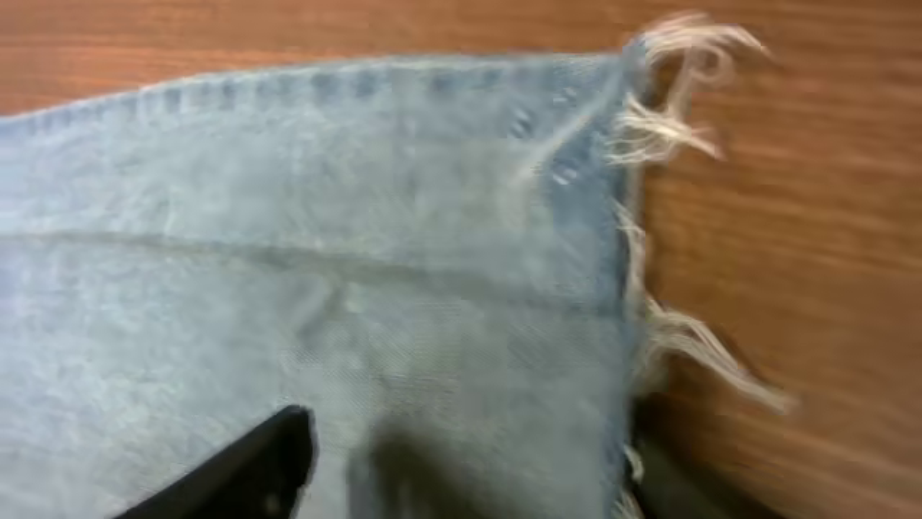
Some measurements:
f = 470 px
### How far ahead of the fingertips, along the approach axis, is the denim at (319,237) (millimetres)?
59 mm

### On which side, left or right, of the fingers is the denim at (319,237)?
left

